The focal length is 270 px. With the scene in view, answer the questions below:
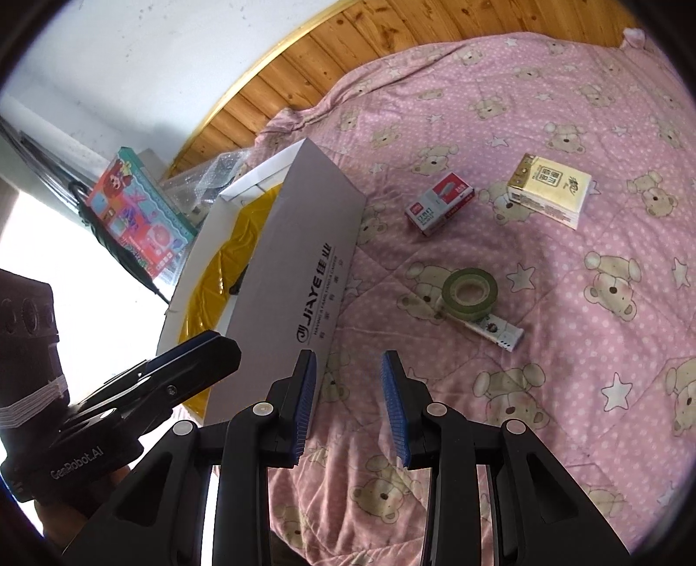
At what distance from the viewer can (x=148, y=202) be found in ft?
2.469

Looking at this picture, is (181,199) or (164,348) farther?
(181,199)

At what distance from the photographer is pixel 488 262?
0.214 meters

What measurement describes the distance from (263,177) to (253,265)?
0.186 metres

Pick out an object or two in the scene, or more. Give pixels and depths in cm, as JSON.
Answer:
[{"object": "small white stick", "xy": [496, 329], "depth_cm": 18.2}, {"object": "colourful book", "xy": [139, 217], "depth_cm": 76.1}, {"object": "green tape roll", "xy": [469, 289], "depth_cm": 20.7}, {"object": "cream box", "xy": [550, 189], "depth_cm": 17.2}, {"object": "white cardboard box", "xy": [305, 261], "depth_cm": 25.6}, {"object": "red staple box", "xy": [440, 209], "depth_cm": 24.9}]

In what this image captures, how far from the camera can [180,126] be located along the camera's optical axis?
0.685m

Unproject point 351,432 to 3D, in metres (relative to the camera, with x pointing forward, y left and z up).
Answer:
(0.218, -0.003, -0.136)

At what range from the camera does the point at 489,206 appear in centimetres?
23.3

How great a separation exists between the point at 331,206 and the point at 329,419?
0.225 metres

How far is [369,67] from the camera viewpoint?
43.8cm

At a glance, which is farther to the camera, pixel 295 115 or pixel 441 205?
pixel 295 115

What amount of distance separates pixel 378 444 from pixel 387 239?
20.9 cm

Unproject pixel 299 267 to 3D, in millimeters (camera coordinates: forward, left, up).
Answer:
(250, 46, 14)

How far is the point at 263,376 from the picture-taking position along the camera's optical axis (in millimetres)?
210

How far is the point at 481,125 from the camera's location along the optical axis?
280mm

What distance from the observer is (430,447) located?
2.57 inches

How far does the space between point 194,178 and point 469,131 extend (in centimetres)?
88.5

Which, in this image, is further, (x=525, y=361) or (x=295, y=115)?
(x=295, y=115)
